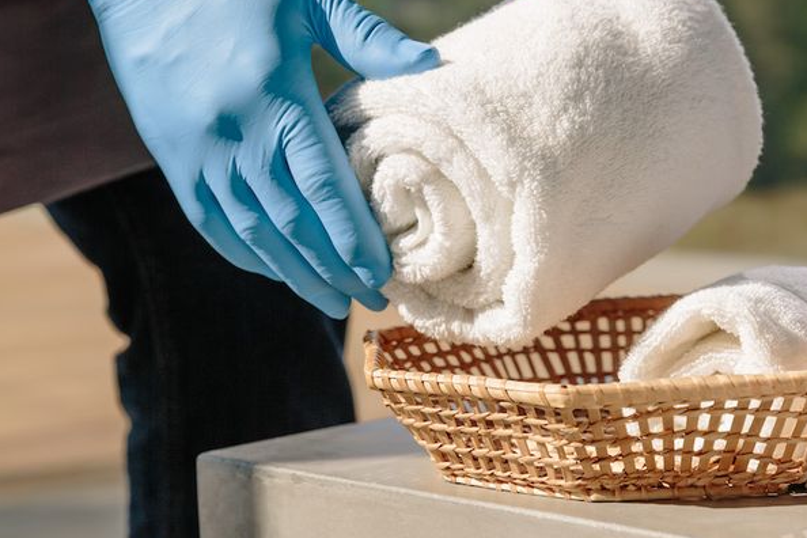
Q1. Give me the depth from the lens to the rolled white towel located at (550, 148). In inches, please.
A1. 41

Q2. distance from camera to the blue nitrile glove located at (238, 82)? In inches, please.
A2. 43

